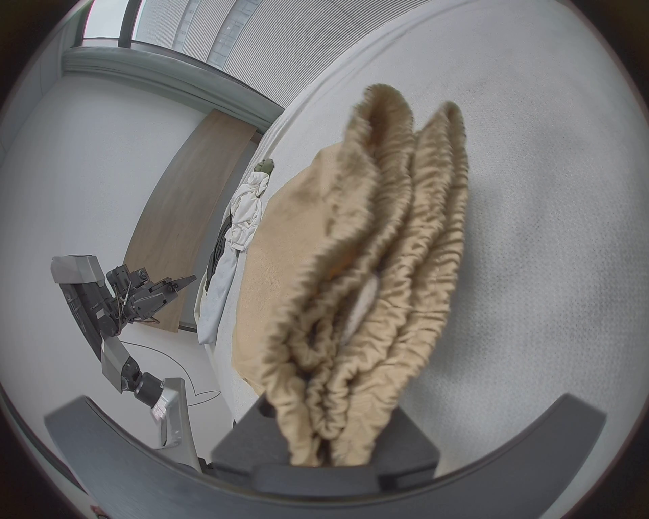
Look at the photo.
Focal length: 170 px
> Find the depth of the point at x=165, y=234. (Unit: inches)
roughly 29.3 in
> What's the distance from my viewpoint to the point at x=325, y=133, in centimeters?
roughly 25.1 cm
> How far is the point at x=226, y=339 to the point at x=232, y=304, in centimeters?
roughly 7.6 cm
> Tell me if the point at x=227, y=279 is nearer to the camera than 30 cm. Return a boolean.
false
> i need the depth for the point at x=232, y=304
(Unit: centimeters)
roughly 35.6 cm
